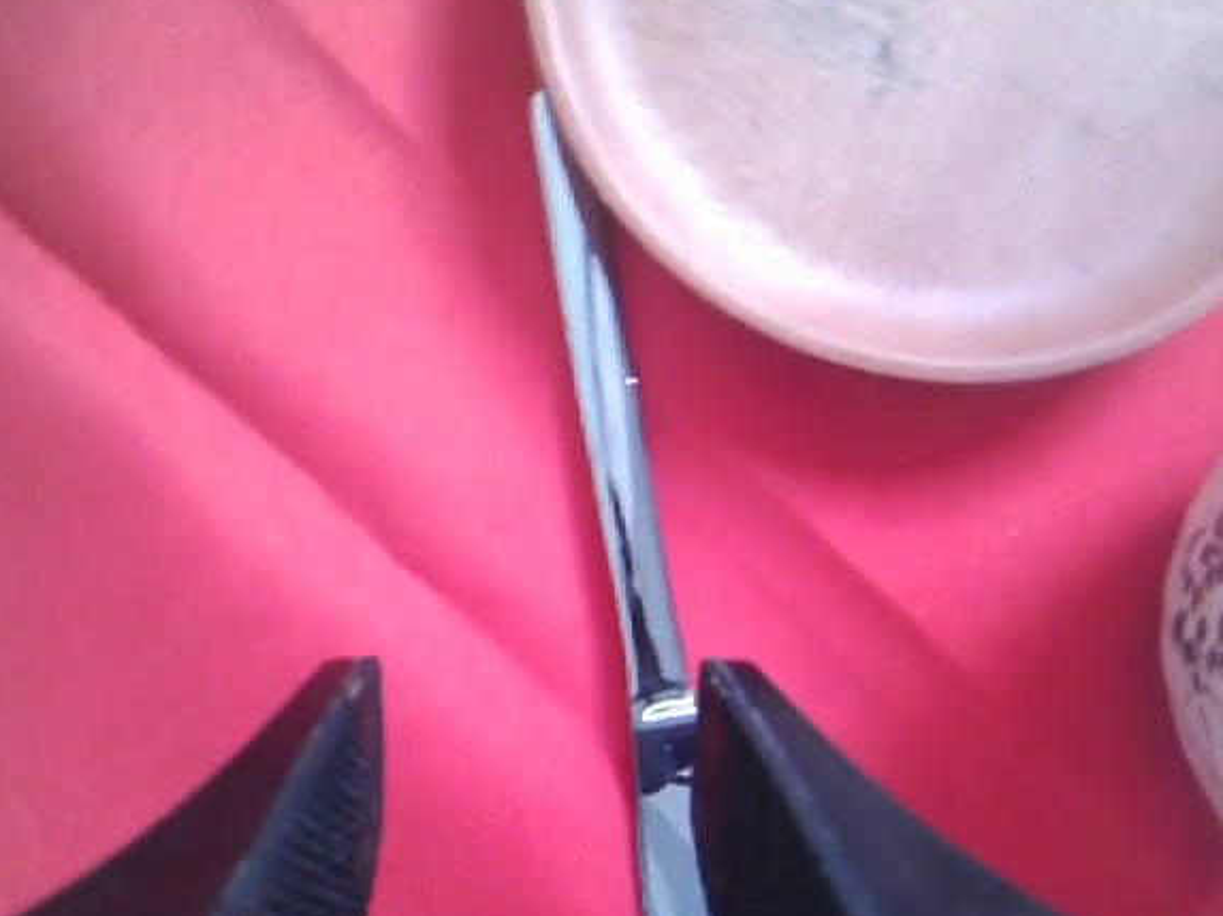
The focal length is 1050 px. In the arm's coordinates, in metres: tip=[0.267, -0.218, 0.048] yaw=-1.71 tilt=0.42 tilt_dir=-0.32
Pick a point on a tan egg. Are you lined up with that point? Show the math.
Tan egg: at (1192, 618)
Where the gripper would land: (517, 658)
Offset right in the picture ≈ 0.100 m
Offset up in the picture ≈ 0.009 m
Picture right, in the arm's axes = (cos(yaw), sin(yaw)) = (cos(-1.71), sin(-1.71)) = (-0.139, -0.990)
Picture up, in the arm's axes = (-sin(yaw), cos(yaw)) = (0.990, -0.139)
Move = offset right × picture right + offset up × picture up = 0.100 × (-0.139, -0.990) + 0.009 × (0.990, -0.139) = (-0.005, -0.100) m
Target = tip + move = (0.267, -0.218) + (-0.005, -0.100) = (0.262, -0.318) m
Length of the move = √((-0.005)² + (-0.100)²) = 0.100 m
Lined up (within 0.02 m)? 0.100 ≥ 0.02, so no
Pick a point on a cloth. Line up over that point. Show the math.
Cloth: at (220, 415)
Where the gripper would land: (517, 658)
Offset right in the picture ≈ -0.050 m
Offset up in the picture ≈ 0.041 m
Picture right, in the arm's axes = (cos(yaw), sin(yaw)) = (cos(-1.71), sin(-1.71)) = (-0.139, -0.990)
Picture up, in the arm's axes = (-sin(yaw), cos(yaw)) = (0.990, -0.139)
Move = offset right × picture right + offset up × picture up = -0.050 × (-0.139, -0.990) + 0.041 × (0.990, -0.139) = (0.048, 0.044) m
Target = tip + move = (0.267, -0.218) + (0.048, 0.044) = (0.315, -0.174) m
Length of the move = √(0.048² + 0.044²) = 0.065 m
Lined up already (within 0.02 m)? 0.065 ≥ 0.02, so no
